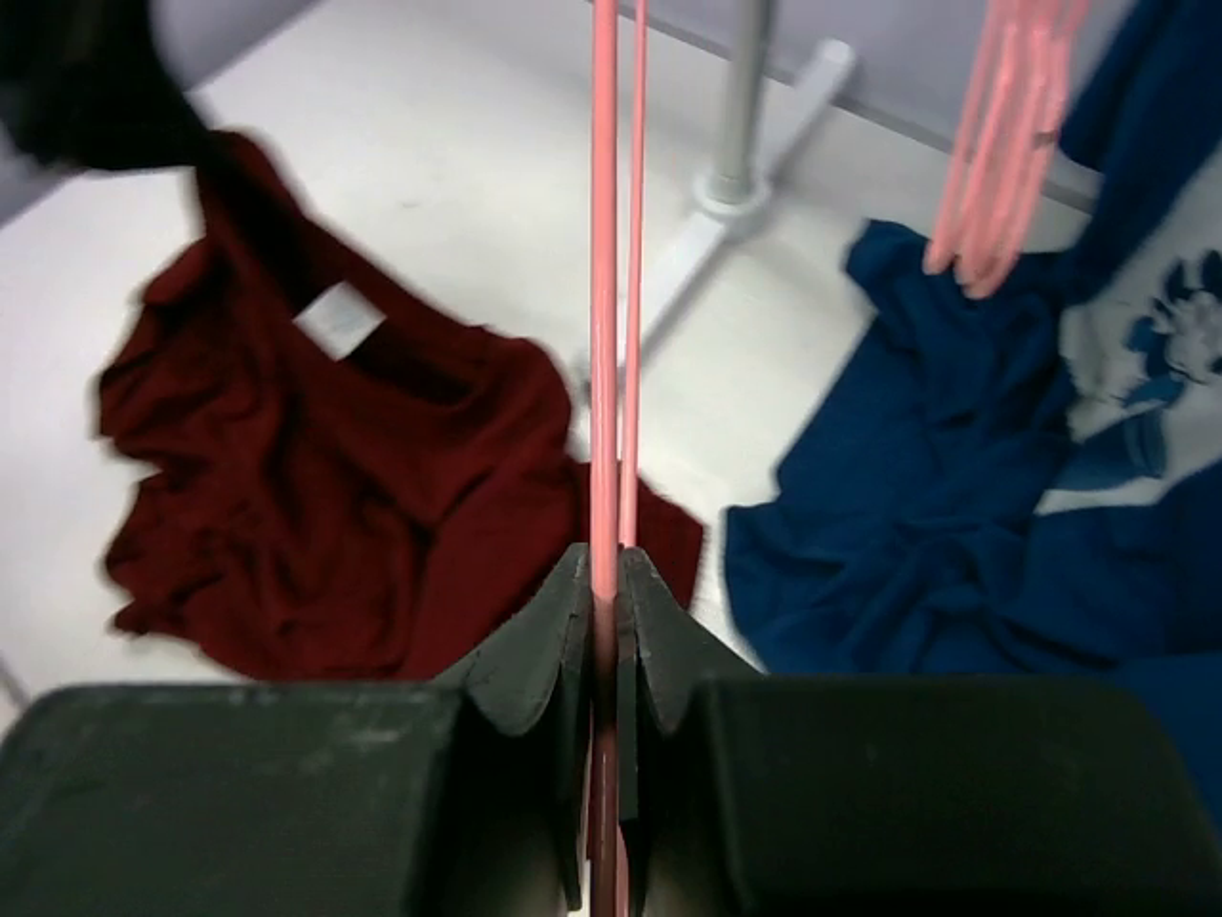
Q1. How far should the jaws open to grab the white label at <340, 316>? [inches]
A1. 1.4 inches.

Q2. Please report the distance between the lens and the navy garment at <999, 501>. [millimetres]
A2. 413 millimetres.

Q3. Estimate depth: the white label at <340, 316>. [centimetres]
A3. 40.5 centimetres.

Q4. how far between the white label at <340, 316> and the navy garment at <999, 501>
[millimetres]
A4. 375 millimetres.

